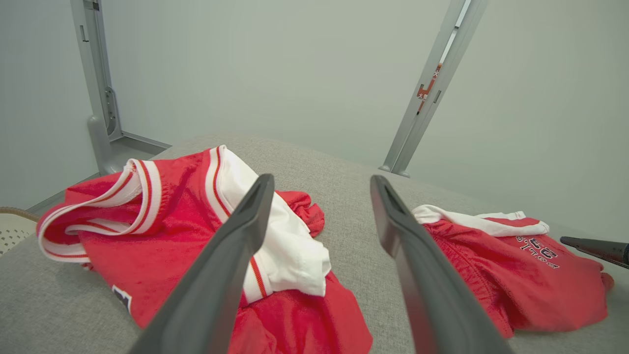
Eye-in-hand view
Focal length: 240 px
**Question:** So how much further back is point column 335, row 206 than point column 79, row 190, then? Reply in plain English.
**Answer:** The depth offset of point column 335, row 206 relative to point column 79, row 190 is 127 millimeters.

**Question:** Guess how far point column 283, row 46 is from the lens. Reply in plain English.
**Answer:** The image puts point column 283, row 46 at a depth of 667 millimeters.

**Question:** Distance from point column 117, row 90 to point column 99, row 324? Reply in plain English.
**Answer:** As the crow flies, point column 99, row 324 to point column 117, row 90 is 940 millimeters.

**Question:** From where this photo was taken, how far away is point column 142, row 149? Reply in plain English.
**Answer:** The camera sees point column 142, row 149 at a depth of 918 millimeters.

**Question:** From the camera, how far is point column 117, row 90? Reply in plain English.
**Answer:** The depth of point column 117, row 90 is 829 millimeters.

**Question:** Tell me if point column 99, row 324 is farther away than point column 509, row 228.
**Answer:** Nope

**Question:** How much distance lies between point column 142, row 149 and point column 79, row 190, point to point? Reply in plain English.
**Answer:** The actual distance between point column 142, row 149 and point column 79, row 190 is close to 867 millimeters.

